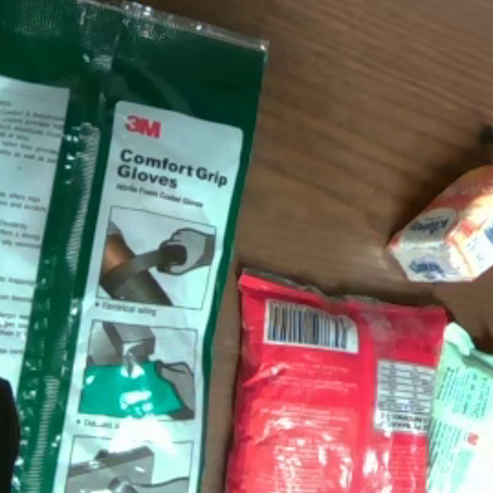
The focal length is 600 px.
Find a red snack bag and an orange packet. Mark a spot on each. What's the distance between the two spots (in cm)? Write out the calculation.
Red snack bag: pixel (339, 354), depth ≈ 26.5 cm
Orange packet: pixel (486, 209), depth ≈ 28.1 cm
Offset in the image plane ≈ 9.6 cm
Depth offset = 28.1 - 26.5 = 1.6 cm
Straight-line distance = sqrt(offset in the image plane^2 + depth offset^2) = sqrt(9.6^2 + 1.6^2) = 9.7 cm
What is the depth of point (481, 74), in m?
0.353
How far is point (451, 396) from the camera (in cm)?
29.3
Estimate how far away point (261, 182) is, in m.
0.295
